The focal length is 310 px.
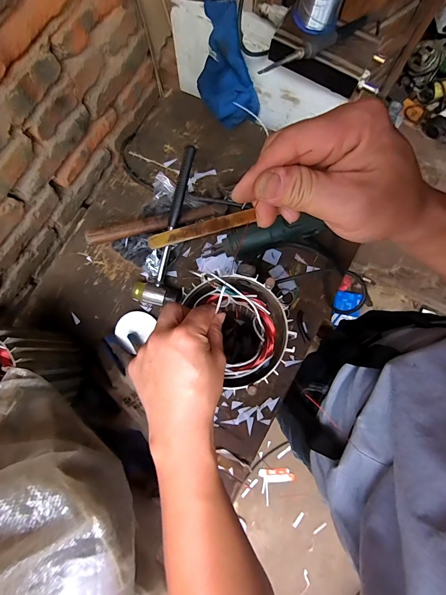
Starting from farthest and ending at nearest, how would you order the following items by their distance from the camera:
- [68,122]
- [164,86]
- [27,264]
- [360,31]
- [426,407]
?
[164,86] > [27,264] > [68,122] > [360,31] > [426,407]

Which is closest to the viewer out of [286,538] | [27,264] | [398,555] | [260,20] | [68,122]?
[398,555]

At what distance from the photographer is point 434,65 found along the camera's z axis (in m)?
1.174

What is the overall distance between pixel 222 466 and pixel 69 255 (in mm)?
445

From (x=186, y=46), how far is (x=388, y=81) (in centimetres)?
93.8

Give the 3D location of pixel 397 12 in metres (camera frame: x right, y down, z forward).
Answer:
(0.463, -0.755, 0.835)

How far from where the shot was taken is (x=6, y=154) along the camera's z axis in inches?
21.57

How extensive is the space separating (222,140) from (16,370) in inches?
20.23

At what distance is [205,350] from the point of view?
0.275 metres

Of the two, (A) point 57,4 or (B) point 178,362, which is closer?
(B) point 178,362

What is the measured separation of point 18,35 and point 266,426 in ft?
2.325

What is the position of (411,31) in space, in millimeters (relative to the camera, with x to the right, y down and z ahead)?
(560, -790, 937)

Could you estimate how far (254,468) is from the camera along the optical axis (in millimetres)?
1299

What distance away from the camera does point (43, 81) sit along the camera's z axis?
1.776 feet

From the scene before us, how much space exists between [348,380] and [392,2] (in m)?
0.957

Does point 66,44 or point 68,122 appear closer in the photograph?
point 66,44

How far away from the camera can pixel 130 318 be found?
1.737ft

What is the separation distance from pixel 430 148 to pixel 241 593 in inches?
62.47

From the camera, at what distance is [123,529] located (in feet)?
0.974

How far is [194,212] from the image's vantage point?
55.1cm

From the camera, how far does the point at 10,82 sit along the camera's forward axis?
49.3 centimetres

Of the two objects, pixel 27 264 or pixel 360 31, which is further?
pixel 27 264

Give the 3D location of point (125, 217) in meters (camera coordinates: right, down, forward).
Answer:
(-0.180, -0.146, 0.579)
